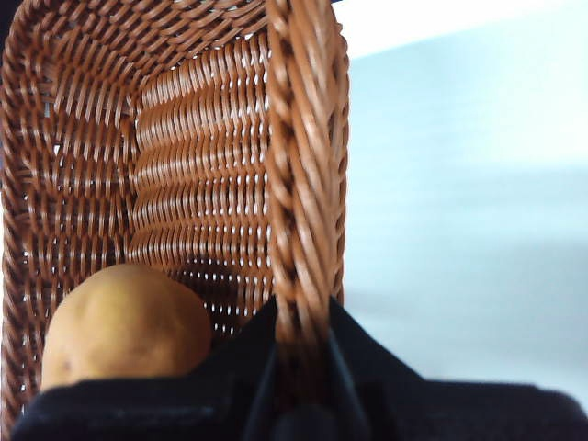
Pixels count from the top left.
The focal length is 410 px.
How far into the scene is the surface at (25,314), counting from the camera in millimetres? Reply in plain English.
The surface at (25,314) sits 212 millimeters from the camera.

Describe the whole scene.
A brown woven basket with a thick twisted rim or handle fills the left side of the view, and a smooth, rounded yellow-orange item sits inside it. Dark gripper parts run along the bottom edge. The right side is a pale, bluish-white surface that looks blurry and is brighter near the top.

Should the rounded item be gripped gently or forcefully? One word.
Gently

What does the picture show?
A close-up from above of a brown woven basket with a rounded yellow-orange item inside, on a pale surface.

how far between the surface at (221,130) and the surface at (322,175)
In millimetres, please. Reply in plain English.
Taking depth into account, the surface at (221,130) and the surface at (322,175) are 119 millimeters apart.

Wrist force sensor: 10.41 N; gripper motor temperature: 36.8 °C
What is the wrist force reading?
10.41 N

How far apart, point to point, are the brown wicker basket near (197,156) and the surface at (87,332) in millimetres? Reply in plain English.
Going straight from the brown wicker basket near (197,156) to the surface at (87,332) covers 103 millimeters.

